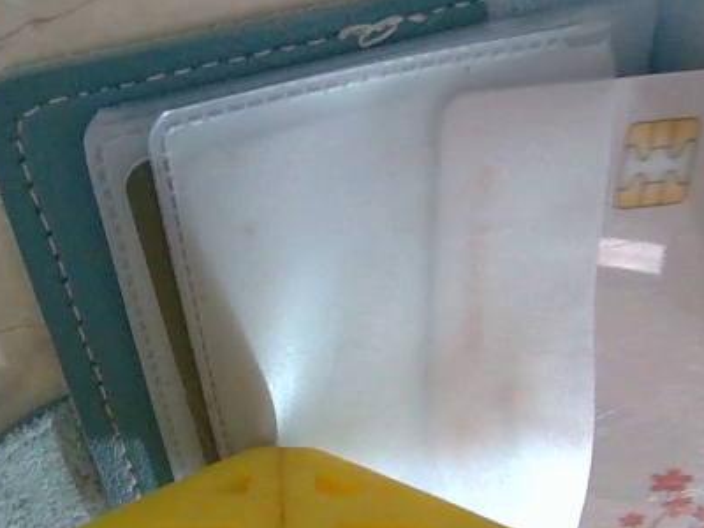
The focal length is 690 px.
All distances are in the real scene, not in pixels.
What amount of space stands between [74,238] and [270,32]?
31 millimetres

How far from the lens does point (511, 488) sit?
4.34 inches

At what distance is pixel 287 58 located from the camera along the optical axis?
7.4 centimetres

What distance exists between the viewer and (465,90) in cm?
7.8

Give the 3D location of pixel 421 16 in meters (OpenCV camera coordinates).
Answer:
(0.008, -0.028, 0.078)

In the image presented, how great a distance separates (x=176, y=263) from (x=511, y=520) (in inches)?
2.81

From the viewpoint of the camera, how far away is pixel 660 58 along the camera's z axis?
90 millimetres

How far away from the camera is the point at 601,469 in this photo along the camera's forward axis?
0.113m

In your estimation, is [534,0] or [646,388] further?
[646,388]

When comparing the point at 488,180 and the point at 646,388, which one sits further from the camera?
the point at 646,388

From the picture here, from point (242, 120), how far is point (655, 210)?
5.4 centimetres

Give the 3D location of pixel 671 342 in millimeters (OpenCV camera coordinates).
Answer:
(44, 11, 102)

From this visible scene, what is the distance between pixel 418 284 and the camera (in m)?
0.087

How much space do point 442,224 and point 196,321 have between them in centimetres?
3.1

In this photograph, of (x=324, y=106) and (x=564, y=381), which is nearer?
(x=324, y=106)

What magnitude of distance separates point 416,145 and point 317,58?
0.048 ft

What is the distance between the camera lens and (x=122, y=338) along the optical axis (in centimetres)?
8.0

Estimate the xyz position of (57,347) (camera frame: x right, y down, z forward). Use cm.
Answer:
(-3.5, 1.0, 7.9)

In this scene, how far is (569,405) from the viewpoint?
0.104 metres

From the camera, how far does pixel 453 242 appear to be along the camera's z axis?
0.086 m

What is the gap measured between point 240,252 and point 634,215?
0.050 meters
